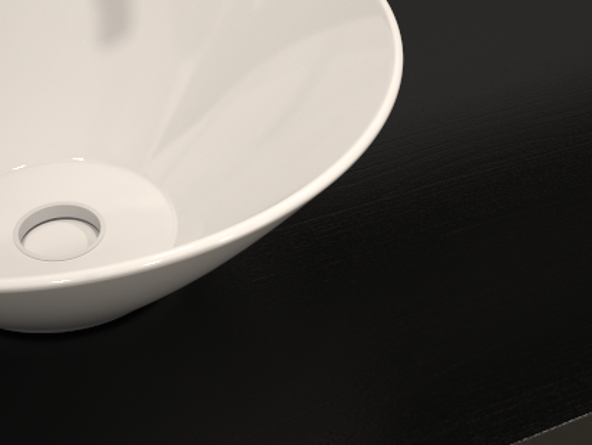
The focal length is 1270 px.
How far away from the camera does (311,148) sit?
96 cm

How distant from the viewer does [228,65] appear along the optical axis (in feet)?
3.69

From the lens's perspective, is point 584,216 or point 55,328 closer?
point 55,328

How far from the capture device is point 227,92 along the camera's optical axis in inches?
44.0

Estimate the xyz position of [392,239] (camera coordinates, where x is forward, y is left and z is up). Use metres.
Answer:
(1.12, -0.08, -0.01)

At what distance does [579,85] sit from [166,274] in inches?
25.7

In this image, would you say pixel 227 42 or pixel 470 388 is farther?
pixel 227 42

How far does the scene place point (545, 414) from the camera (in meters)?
0.97

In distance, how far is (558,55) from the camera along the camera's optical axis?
4.46 ft

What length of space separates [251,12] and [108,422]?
384 mm

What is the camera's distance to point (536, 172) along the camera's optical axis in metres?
1.20

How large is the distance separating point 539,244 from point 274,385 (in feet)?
0.94

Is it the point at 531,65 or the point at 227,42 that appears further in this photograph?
the point at 531,65

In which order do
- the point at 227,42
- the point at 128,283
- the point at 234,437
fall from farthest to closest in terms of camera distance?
the point at 227,42 → the point at 234,437 → the point at 128,283

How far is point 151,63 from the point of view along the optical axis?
1.16 m

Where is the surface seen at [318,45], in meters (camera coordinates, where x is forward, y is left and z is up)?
(1.06, -0.02, 0.15)

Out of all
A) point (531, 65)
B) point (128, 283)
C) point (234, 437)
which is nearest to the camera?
point (128, 283)

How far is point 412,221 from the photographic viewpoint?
1.14 metres

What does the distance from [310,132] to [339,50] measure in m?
0.08

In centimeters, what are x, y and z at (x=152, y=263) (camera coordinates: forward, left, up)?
(77, 9, -2)

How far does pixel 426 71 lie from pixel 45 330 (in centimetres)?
52

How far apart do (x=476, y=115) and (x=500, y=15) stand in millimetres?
206

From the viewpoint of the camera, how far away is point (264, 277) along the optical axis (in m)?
1.08
